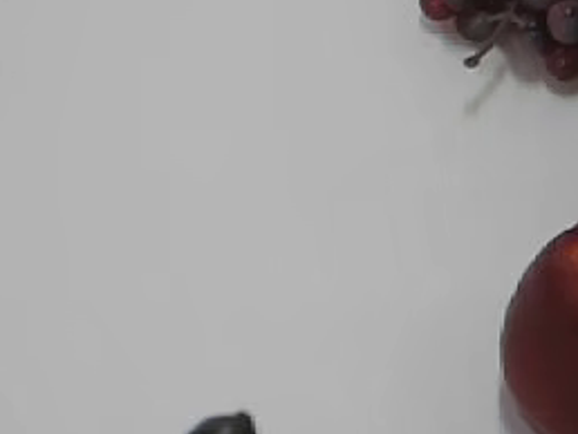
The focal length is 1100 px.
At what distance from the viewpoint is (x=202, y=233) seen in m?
0.415

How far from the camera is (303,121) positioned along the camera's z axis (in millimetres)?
448

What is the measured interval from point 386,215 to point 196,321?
8.1cm

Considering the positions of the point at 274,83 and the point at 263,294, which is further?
the point at 274,83

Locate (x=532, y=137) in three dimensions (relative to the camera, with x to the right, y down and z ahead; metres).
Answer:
(0.098, -0.032, 0.439)

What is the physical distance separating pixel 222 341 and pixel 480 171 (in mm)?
122

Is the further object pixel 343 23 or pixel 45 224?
pixel 343 23

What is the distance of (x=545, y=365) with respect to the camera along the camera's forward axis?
32.2cm

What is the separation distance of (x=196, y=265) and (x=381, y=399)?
0.085 meters

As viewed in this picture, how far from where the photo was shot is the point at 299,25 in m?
0.482

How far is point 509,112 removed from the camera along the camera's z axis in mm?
448

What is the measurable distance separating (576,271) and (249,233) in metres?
0.142

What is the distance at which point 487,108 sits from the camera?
0.450 m

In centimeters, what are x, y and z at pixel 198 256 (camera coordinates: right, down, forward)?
(-3.2, 1.4, 40.9)

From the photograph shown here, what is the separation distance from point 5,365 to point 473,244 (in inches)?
6.56

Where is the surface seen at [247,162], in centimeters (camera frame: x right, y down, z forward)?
(-1.6, -2.1, 43.6)

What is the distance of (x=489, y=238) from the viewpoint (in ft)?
1.345

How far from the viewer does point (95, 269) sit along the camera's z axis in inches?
16.00

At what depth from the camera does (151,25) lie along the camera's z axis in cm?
48.2

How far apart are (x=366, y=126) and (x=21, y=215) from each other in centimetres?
13.4

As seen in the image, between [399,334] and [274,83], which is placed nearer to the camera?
[399,334]
